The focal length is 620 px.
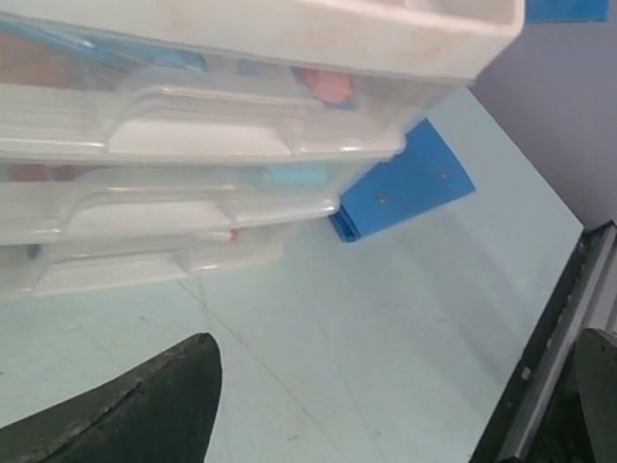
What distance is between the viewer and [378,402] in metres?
0.41

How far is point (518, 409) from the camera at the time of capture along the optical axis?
481 mm

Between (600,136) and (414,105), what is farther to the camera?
(600,136)

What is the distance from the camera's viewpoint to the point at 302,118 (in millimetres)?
274

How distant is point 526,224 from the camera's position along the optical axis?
0.61 metres

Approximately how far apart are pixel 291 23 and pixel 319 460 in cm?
26.6

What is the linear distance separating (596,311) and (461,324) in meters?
0.20

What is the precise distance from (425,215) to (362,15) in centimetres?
33.7

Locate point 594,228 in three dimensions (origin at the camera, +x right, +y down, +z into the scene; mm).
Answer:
(351, -5, 714)

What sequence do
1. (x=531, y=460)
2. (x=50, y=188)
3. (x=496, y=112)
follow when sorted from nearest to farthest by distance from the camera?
(x=50, y=188) < (x=531, y=460) < (x=496, y=112)

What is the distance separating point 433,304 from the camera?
0.48 metres

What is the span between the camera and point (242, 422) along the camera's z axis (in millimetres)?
359

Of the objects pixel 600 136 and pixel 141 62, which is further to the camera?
pixel 600 136

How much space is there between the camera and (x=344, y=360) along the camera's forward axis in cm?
41.6

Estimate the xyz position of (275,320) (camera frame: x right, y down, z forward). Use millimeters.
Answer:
(-20, 58, 405)

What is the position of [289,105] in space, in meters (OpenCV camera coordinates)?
(-0.007, -0.052, 0.263)

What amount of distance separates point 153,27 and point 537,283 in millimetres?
479

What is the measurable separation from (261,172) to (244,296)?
0.12m

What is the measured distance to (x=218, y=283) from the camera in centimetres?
39.6

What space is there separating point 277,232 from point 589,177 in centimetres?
45.5

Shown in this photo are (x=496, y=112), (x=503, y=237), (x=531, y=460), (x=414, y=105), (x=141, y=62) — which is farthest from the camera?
(x=496, y=112)

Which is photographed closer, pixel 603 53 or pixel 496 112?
pixel 603 53

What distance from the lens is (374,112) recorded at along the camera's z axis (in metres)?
0.30
